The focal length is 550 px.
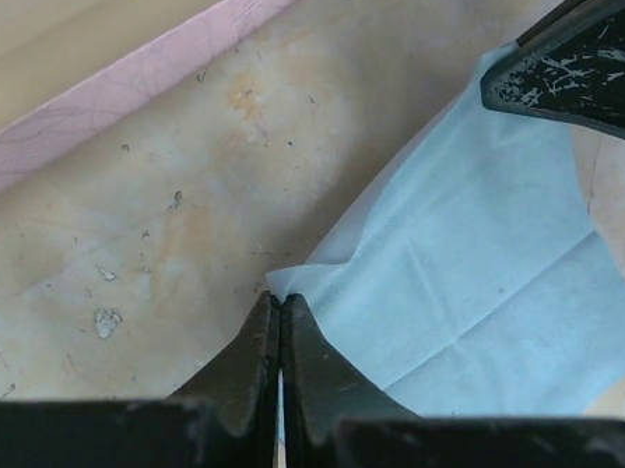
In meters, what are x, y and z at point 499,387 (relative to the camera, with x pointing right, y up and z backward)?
(0.064, -0.053, -0.190)

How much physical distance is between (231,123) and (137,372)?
8.4 centimetres

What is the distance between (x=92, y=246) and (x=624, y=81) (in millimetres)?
155

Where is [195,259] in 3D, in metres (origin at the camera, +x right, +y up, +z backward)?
(-0.037, -0.008, -0.172)

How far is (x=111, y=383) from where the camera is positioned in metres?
0.164

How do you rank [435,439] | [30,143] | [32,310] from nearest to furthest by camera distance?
1. [435,439]
2. [30,143]
3. [32,310]

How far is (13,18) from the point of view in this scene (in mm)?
163

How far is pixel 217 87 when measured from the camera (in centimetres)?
17.6

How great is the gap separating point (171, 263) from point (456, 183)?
0.097 m

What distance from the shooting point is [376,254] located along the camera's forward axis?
17.7 cm

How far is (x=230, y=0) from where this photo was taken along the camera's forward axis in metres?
0.125

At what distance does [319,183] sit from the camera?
0.599 ft

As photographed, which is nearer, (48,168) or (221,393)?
(221,393)

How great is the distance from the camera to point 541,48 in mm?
147

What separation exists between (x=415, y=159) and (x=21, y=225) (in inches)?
4.85

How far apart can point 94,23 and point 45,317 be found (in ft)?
0.307

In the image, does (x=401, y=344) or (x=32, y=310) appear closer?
(x=32, y=310)

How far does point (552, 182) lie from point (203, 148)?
122 millimetres

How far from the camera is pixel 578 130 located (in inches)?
8.10

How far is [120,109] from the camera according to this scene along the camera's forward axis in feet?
0.403

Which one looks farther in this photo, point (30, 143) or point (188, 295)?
point (188, 295)

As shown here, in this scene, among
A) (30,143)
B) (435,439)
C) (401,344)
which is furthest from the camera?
(401,344)

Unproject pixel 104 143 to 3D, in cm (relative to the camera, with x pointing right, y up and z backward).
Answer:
(-6.5, 2.8, -16.7)
